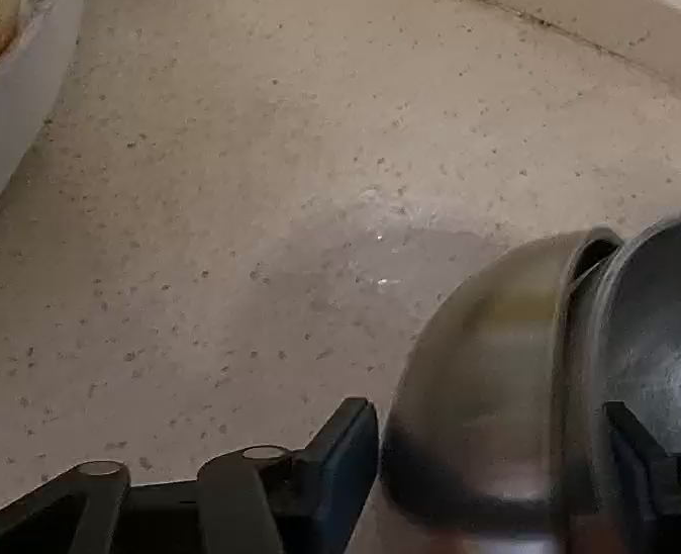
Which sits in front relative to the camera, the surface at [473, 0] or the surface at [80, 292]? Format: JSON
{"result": "surface at [80, 292]"}

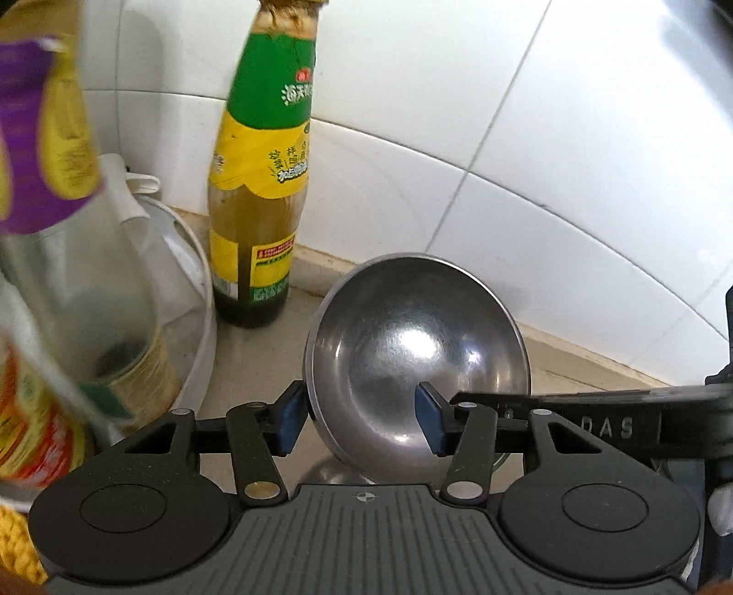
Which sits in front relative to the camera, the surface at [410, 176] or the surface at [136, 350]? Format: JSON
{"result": "surface at [136, 350]"}

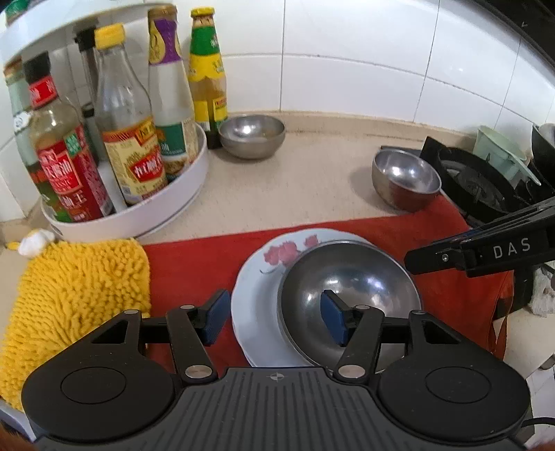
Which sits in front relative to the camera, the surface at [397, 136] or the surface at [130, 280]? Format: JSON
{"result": "surface at [130, 280]"}

